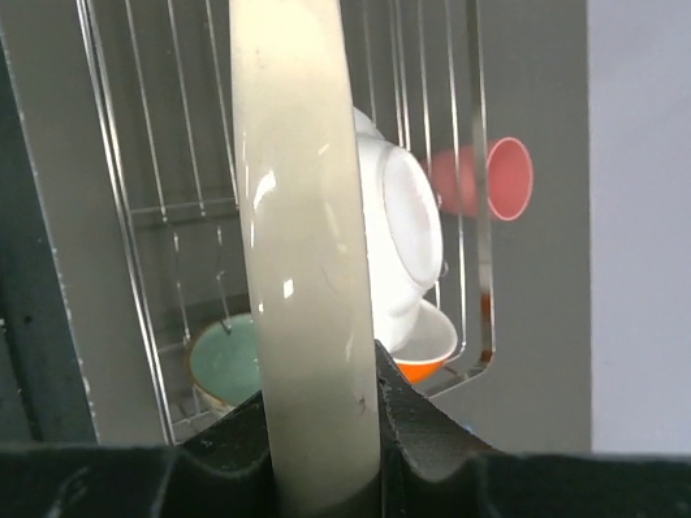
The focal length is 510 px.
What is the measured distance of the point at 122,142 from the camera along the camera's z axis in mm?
392

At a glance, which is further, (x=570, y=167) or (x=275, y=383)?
(x=570, y=167)

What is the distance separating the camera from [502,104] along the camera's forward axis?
2.077 ft

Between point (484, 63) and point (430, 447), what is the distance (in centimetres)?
61.5

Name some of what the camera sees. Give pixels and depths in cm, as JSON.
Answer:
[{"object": "plate", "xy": [297, 221], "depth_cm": 6.9}, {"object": "rack", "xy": [160, 158], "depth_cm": 40.8}, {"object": "orange cup", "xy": [427, 353], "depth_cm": 42.0}, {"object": "pink cup", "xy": [500, 180], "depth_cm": 51.0}, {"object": "mint-green bowl", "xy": [227, 358], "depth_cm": 37.0}, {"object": "white bowl", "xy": [402, 221], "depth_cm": 39.9}]

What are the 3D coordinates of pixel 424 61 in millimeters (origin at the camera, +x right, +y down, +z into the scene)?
(86, -213, 555)

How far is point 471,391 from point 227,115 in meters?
0.445

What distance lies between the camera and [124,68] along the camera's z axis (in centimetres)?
38.9

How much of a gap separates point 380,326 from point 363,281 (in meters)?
0.329

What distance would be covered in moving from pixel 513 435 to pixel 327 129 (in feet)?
2.399

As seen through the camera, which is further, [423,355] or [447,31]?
[447,31]

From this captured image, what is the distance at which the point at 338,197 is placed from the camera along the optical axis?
7.1 cm

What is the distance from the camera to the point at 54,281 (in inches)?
14.81

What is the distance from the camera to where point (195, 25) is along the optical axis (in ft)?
1.364

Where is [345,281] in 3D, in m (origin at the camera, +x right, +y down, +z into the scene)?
(0.000, 0.003, 0.072)

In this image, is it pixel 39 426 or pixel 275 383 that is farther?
pixel 39 426

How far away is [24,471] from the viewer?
33mm

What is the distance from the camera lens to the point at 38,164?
1.187 feet
